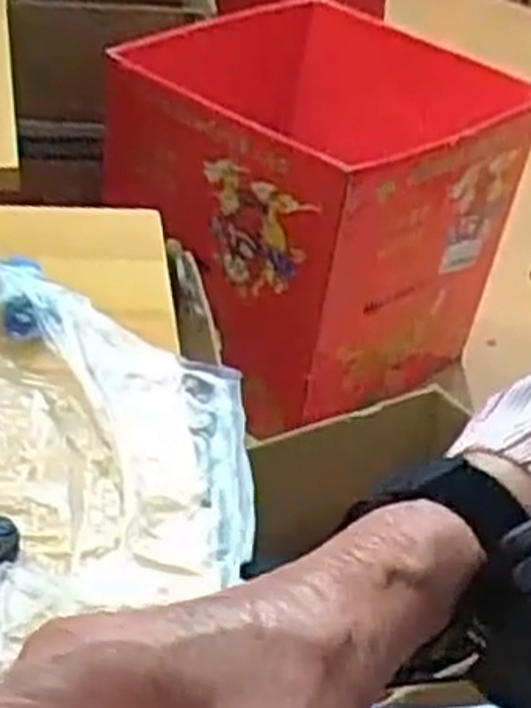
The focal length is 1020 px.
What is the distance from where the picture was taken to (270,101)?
1.382m

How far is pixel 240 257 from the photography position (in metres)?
1.135

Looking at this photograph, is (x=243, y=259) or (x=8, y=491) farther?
(x=243, y=259)

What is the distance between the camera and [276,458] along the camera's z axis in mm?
880

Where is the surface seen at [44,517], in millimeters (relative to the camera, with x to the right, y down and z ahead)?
(-86, 63, 387)

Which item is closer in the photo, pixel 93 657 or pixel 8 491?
pixel 93 657

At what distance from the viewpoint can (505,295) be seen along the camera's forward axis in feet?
5.254

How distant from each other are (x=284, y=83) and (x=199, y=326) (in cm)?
48.1

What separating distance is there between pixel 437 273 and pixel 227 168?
315 millimetres

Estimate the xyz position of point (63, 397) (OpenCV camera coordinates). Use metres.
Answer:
(-0.090, 0.019, 0.452)

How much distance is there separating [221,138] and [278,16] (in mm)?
362

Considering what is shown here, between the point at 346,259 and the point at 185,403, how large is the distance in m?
0.704

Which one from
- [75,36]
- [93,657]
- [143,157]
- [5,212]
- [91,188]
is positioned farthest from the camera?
[91,188]

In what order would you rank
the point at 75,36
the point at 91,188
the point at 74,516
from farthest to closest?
the point at 91,188 → the point at 75,36 → the point at 74,516

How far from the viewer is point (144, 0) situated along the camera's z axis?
127.6cm

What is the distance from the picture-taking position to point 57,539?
14.96 inches

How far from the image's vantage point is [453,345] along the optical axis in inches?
55.88

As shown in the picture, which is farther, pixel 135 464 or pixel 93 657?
pixel 135 464

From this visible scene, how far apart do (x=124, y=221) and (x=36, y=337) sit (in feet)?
0.432

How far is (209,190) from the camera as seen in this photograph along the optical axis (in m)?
1.116

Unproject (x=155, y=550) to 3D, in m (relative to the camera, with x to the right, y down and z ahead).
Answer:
(-0.042, 0.075, 0.384)

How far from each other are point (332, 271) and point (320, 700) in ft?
3.102

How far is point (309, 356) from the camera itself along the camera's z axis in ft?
3.987
